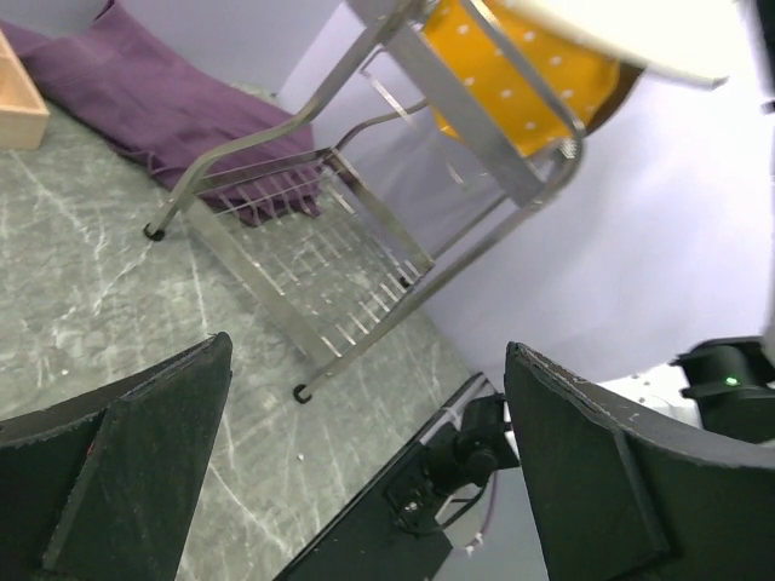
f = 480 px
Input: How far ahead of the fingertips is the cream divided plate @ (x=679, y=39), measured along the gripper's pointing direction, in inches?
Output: 7 inches in the pointing direction.
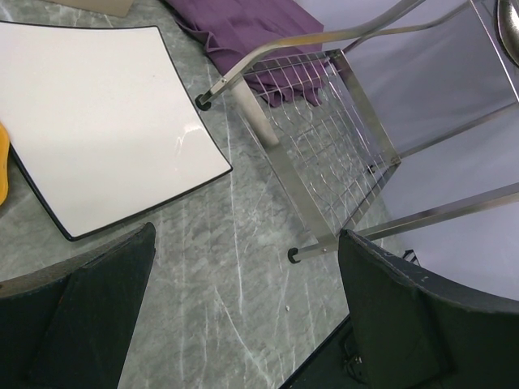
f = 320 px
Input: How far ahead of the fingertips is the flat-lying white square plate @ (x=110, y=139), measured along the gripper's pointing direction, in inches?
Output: 7 inches in the pointing direction.
